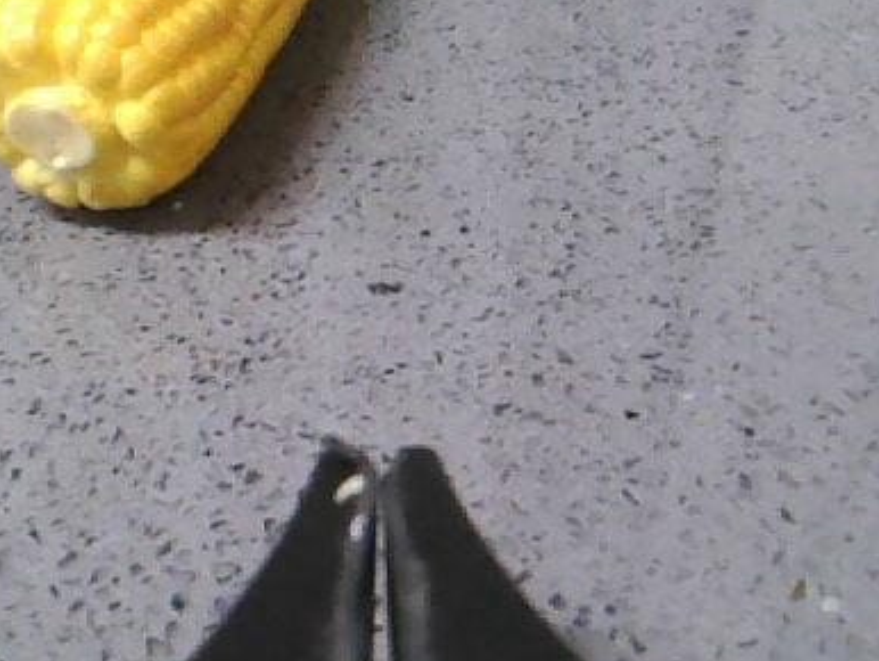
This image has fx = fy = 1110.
sideways offset of the corn from fingertips - left 5 cm
axial distance tip to the corn - 9 cm
